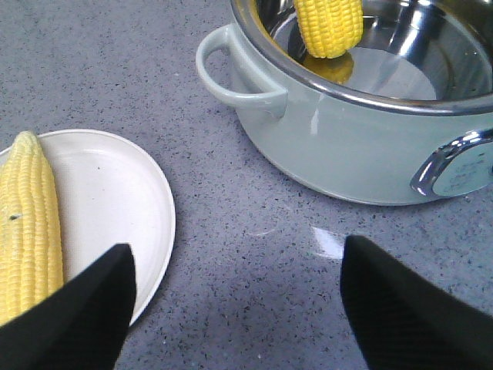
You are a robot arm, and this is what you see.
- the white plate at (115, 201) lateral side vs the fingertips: Left.
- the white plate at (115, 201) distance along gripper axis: 19.7 cm.
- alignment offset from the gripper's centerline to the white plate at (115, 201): Left by 10.1 cm, down by 7.6 cm.
